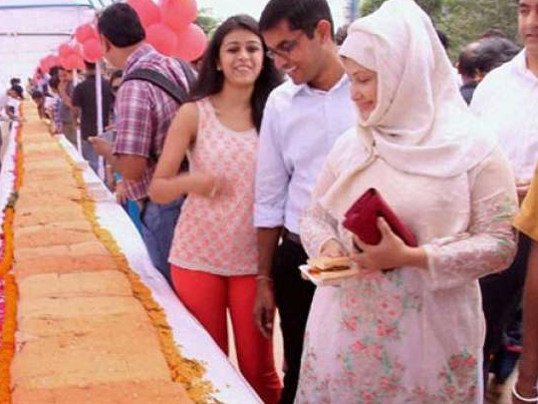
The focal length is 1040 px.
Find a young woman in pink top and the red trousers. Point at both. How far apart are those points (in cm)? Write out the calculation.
Young woman in pink top: at (220, 195), depth ≈ 370.7 cm
Red trousers: at (243, 323), depth ≈ 382.3 cm
Offset in the image plane ≈ 47.2 cm
Depth offset = 382.3 - 370.7 = 11.6 cm
Total distance = sqrt(offset in the image plane^2 + depth offset^2) = sqrt(47.2^2 + 11.6^2) = 48.6 cm
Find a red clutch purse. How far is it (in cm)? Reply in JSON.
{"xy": [370, 216], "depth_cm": 284.7}
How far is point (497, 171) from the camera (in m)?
2.917
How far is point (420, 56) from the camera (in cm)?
286.9
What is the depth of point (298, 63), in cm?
335.3
